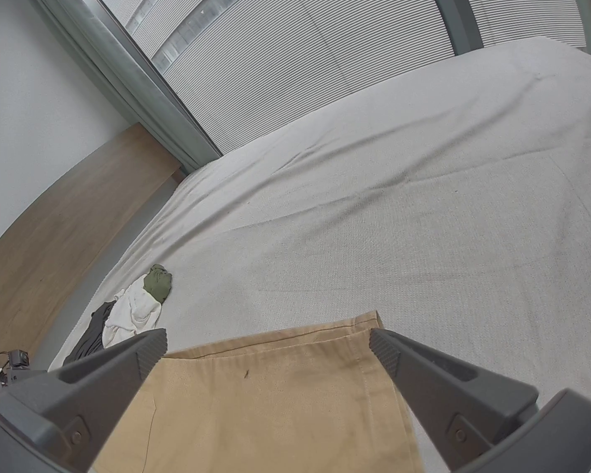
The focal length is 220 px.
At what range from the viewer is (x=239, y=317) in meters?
0.271

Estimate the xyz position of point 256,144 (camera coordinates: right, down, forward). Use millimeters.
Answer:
(-161, -394, 866)

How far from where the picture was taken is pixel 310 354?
0.605ft

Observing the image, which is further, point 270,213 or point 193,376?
point 270,213

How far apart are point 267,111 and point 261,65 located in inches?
8.94

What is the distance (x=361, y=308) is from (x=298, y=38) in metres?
1.033

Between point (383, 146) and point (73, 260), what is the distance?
1.156 meters

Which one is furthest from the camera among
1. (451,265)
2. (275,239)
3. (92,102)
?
(92,102)

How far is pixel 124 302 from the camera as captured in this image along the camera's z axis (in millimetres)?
378

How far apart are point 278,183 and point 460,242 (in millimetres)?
365

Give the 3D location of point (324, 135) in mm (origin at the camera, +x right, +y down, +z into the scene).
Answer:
(81, -267, 544)

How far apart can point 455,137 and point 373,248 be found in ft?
0.774

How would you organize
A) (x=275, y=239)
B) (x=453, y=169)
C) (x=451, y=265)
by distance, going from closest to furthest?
(x=451, y=265) < (x=453, y=169) < (x=275, y=239)

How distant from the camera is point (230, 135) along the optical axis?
3.610ft

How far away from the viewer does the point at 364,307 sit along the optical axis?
203 millimetres

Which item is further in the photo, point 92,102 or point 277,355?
point 92,102

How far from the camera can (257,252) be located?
34.5 cm

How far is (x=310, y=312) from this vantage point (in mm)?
228

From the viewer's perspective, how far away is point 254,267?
32.3 centimetres

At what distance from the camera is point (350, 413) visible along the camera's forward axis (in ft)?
0.456

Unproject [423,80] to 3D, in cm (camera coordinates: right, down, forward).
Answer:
(38.9, -44.2, 49.8)

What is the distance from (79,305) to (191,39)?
1.356 meters

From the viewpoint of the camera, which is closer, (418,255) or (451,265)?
(451,265)
